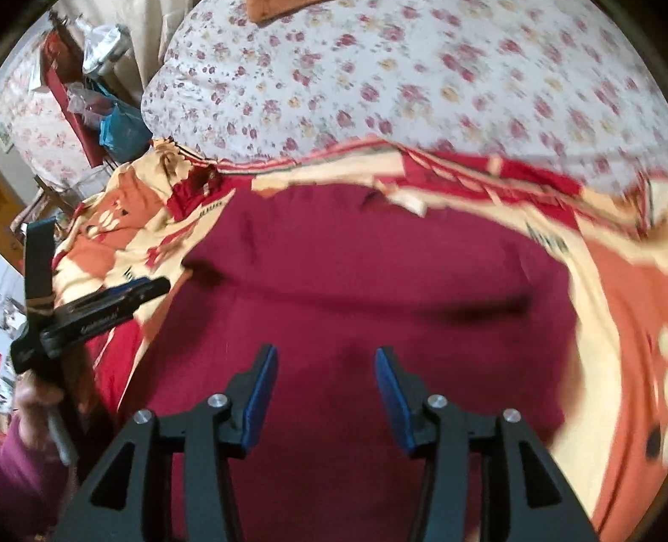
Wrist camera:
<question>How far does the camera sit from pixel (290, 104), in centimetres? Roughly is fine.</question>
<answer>Maybe 39 centimetres.</answer>
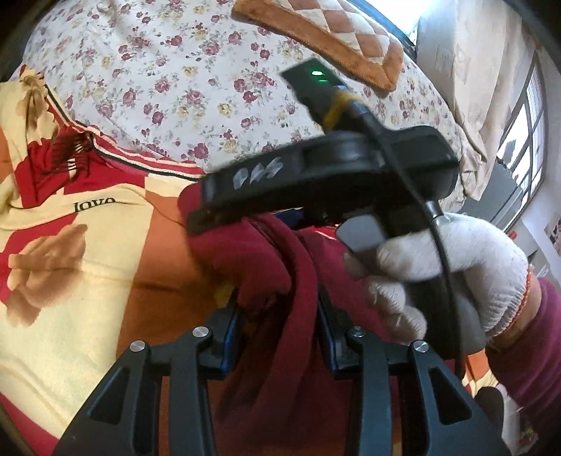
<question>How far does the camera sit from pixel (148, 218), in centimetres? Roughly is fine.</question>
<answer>Maybe 21 centimetres.</answer>
